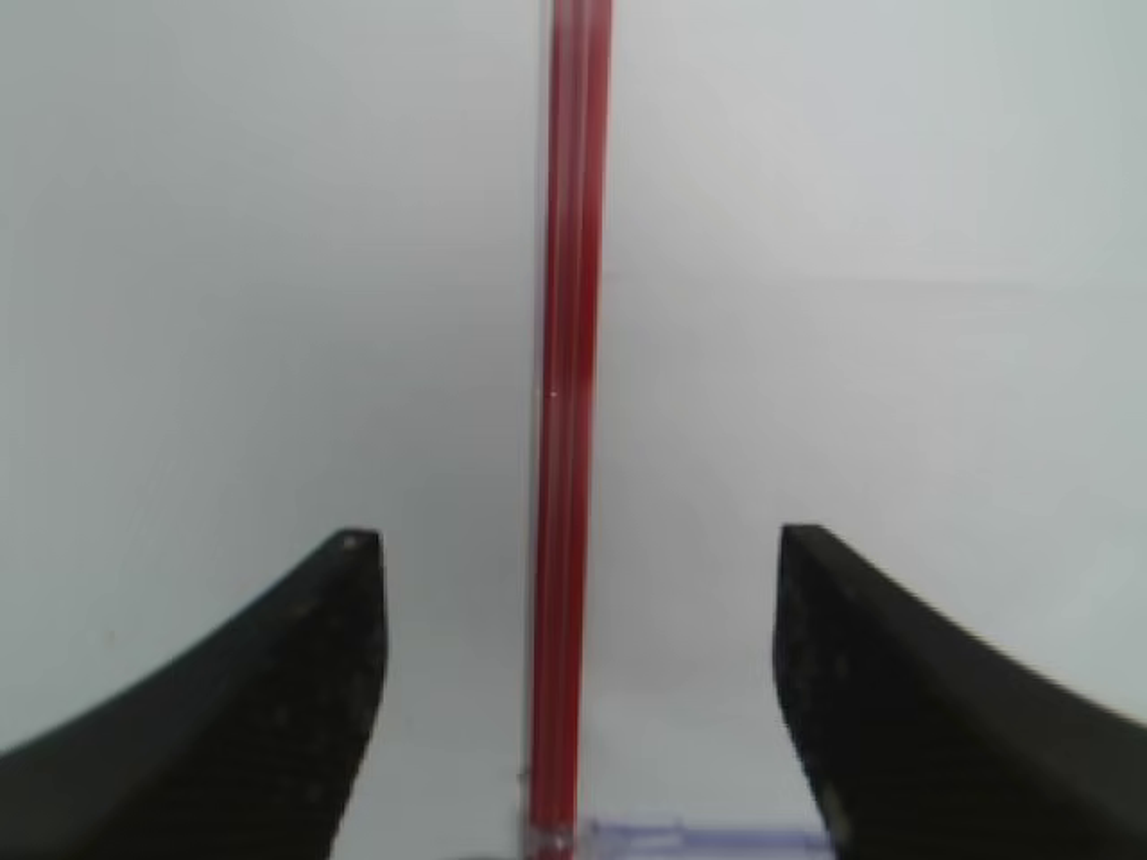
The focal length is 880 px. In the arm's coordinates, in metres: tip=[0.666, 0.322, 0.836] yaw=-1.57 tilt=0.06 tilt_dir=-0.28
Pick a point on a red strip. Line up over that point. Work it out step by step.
Red strip: at (579, 61)
Spot straight below the gripper: (572, 437)
Offset right in the picture ≈ 0.001 m
Offset up in the picture ≈ 0.071 m
Picture right, in the arm's axes = (cos(yaw), sin(yaw)) = (cos(-1.57), sin(-1.57)) = (0.001, -1.000)
Picture up, in the arm's axes = (-sin(yaw), cos(yaw)) = (1.000, 0.001)
Move = offset right × picture right + offset up × picture up = 0.001 × (0.001, -1.000) + 0.071 × (1.000, 0.001) = (0.071, -0.001) m
Target = tip + move = (0.666, 0.322) + (0.071, -0.001) = (0.737, 0.321) m
Distance to move = √(0.071² + (-0.001)²) = 0.071 m
Lined up before moving (within 0.02 m)? 0.071 ≥ 0.02, so no
